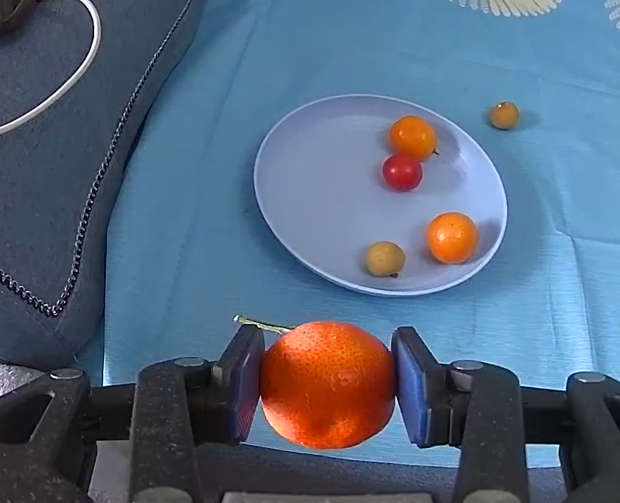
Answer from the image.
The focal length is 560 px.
Query: Need depth of the spot at (154, 14) from the camera.
[A] 17.0 inches [B] 8.4 inches
Result: A
Query: How far is the spot at (232, 204) from me, looking through this camera?
[A] 5.8 inches [B] 8.1 inches [C] 11.4 inches [D] 16.1 inches
Result: D
Query: which of the spot at (154, 9) and the spot at (236, 429) does the camera see from farther away
[A] the spot at (236, 429) [B] the spot at (154, 9)
Result: B
Query: How far is the spot at (235, 324) from where the picture was taken?
[A] 25.7 inches [B] 14.2 inches [C] 46.4 inches
Result: B
Query: Tell me how far it is between the spot at (560, 306) and the spot at (235, 324).
[A] 18.6 inches [B] 4.7 inches [C] 9.3 inches
Result: C
Query: Give me the depth of the spot at (560, 306).
[A] 9.8 inches [B] 15.4 inches [C] 24.2 inches
Result: B
Query: For the log: distance between the spot at (232, 204) and the spot at (154, 9)?
[A] 7.3 inches [B] 15.8 inches
Result: A
Query: Give the depth of the spot at (596, 284) relative to the camera.
[A] 26.2 inches [B] 15.9 inches
Result: B
